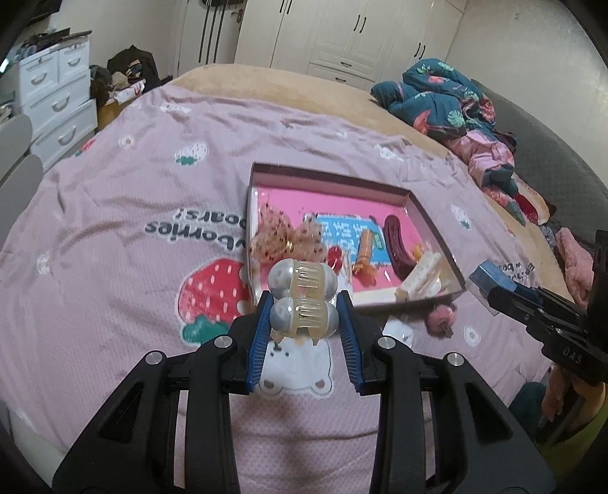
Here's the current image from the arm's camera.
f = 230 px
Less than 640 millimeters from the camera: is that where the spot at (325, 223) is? yes
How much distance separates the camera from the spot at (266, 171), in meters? 0.341 meters
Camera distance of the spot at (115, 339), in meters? 0.151 meters
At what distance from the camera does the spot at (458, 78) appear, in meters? 0.927 meters
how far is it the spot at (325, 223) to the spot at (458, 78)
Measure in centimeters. 146.5 centimeters
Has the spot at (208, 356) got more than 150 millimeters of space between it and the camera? no
